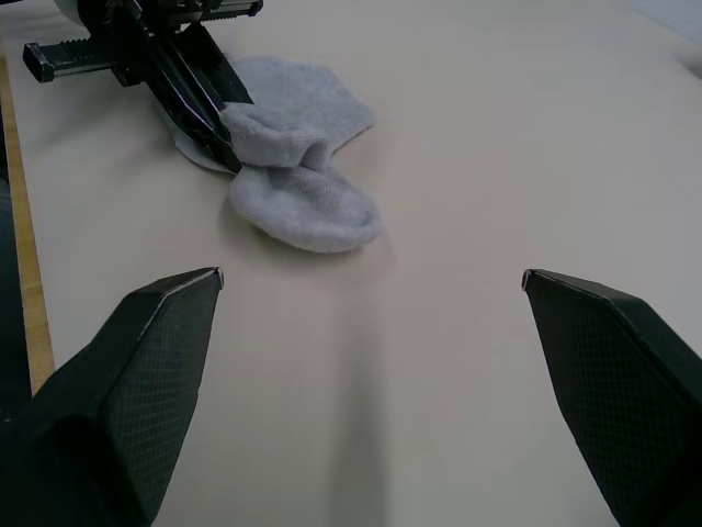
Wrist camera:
Depth of the surface at column 562, row 381 from the viewer? Reply in plain English.
Somewhere near 3.3 inches.
From the camera's point of view, which is nearer: the surface at column 290, row 138 or the surface at column 105, row 325? Reply in plain English.
That's the surface at column 105, row 325.
How far away from the viewer does the surface at column 283, row 136 sit? Reply in plain English.
Somewhere near 7.9 inches.
what's the real distance the surface at column 395, row 494 to the surface at column 348, row 343
Reply in plain English.
Roughly 2.2 inches.
Report the depth value at the surface at column 137, row 194. Reply in plain English.
About 7.8 inches.
the depth at the surface at column 348, row 343? Reply in plain English.
It's roughly 6.6 inches from the lens.
